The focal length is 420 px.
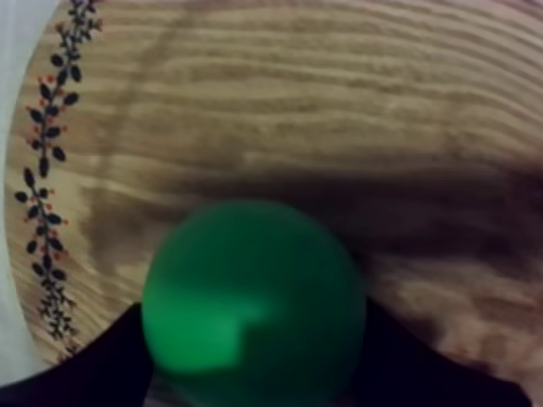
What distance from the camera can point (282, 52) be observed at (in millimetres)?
154

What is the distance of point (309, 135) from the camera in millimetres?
158

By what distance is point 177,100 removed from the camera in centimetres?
16.6

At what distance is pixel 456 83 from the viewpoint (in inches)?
5.62

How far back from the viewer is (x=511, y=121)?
140 millimetres

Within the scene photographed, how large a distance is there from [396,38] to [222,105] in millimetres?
73

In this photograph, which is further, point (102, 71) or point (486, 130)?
point (102, 71)

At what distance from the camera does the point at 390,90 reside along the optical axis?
14.9 cm

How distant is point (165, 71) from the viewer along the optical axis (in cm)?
16.4

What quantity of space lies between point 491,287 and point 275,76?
0.398ft

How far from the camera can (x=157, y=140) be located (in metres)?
0.17

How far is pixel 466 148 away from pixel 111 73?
0.15 metres

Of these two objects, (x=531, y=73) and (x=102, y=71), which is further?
(x=102, y=71)

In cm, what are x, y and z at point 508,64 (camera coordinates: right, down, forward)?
(9.2, -5.3, 13.6)

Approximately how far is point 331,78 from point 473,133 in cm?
5.8

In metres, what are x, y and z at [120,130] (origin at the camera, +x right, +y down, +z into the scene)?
(-0.065, -0.032, 0.173)

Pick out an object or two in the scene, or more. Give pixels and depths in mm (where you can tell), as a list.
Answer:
- pear [253, 288]
- round wooden board [332, 107]: 155 mm
